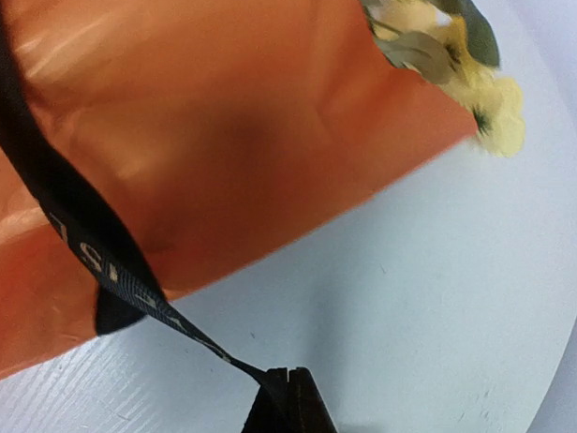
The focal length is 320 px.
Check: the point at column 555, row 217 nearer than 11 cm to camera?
Nope.
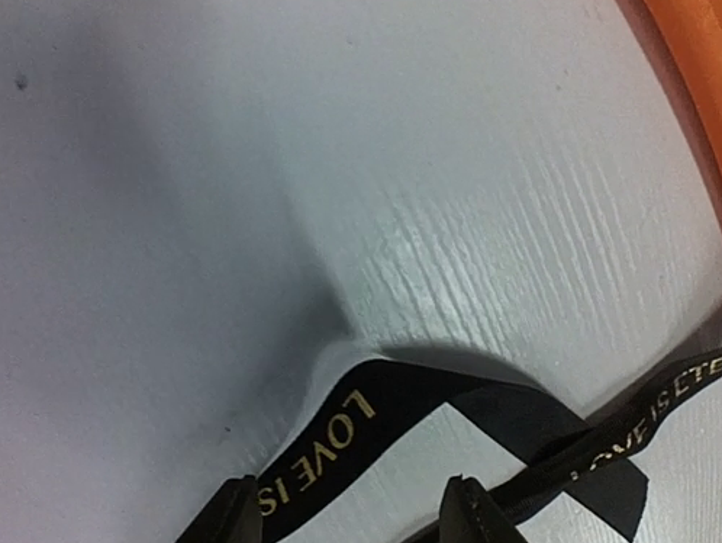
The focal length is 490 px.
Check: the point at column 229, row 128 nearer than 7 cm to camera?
Nope.
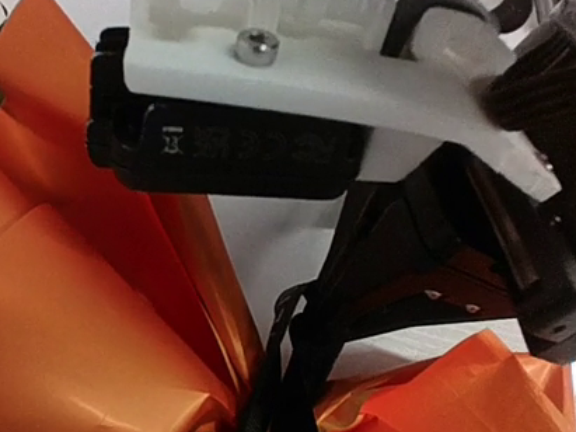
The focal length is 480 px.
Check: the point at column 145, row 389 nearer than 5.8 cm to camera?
Nope.
